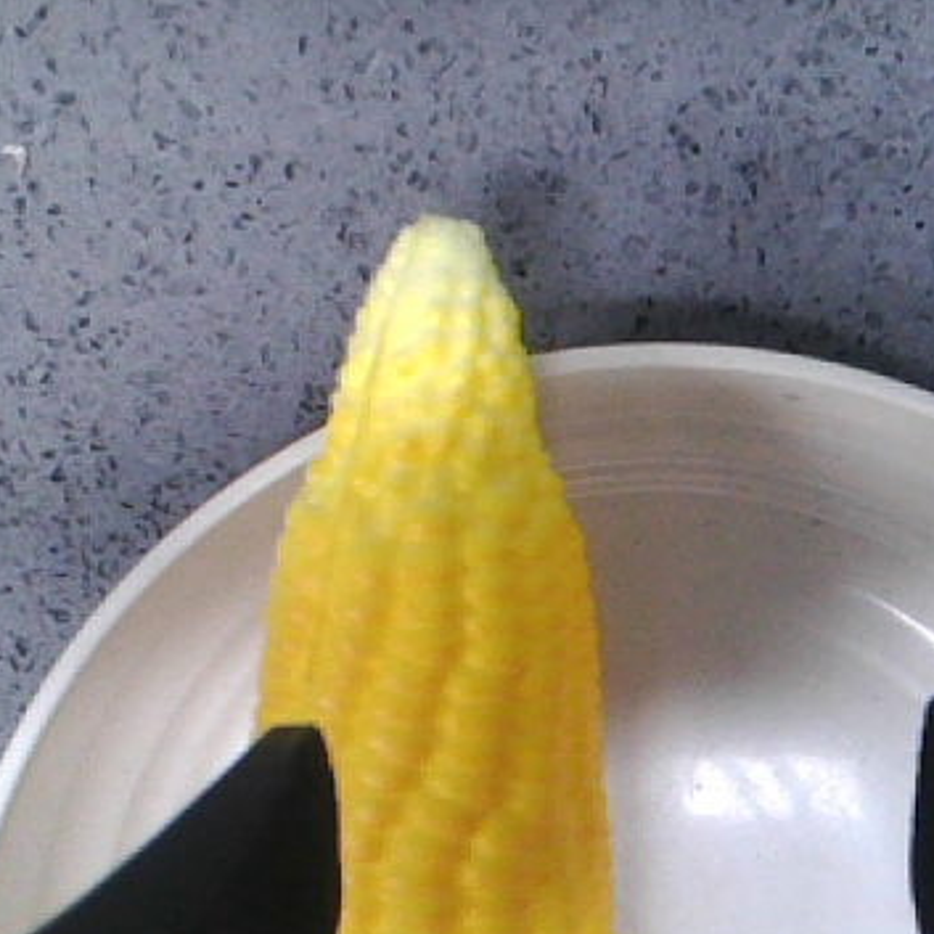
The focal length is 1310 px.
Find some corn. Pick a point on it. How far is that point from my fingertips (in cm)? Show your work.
Where the fingertips would meet: pixel (622, 796), depth: about 12.0 cm
Corn: pixel (429, 609), depth: about 15.1 cm
Ahead = object depth - fingertip depth = 15.1 - 12.0 = 3.1 cm
Right of the fingertips: about -2.2 cm
Down from the fingertips: about -1.4 cm
Distance = sqrt(ahead^2 + right^2 + down^2) = sqrt(3.1^2 + (-2.2)^2 + (-1.4)^2) = 4.1 cm
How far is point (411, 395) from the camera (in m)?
0.15
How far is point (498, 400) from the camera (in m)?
0.15
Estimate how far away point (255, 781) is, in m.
0.10
